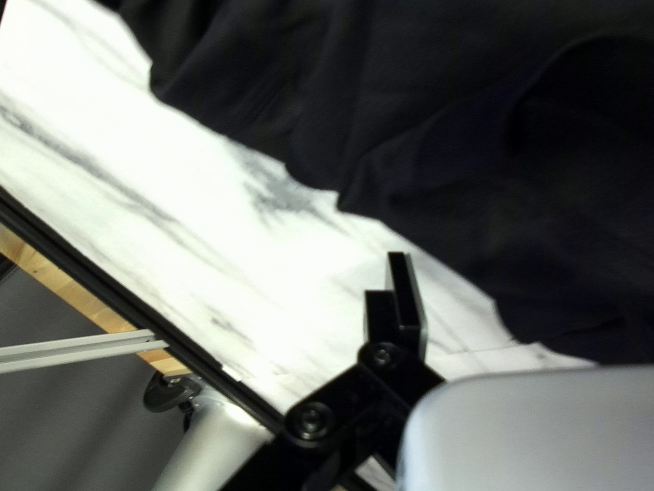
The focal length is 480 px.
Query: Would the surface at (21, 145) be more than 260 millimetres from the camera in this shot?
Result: Yes.
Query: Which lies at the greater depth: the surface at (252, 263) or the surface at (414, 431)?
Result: surface at (252, 263)
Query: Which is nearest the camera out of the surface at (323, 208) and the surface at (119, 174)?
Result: surface at (323, 208)
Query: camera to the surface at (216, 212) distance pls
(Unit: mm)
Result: 305
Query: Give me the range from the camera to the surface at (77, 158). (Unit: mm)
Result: 327
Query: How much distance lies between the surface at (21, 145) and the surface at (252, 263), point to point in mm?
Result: 185
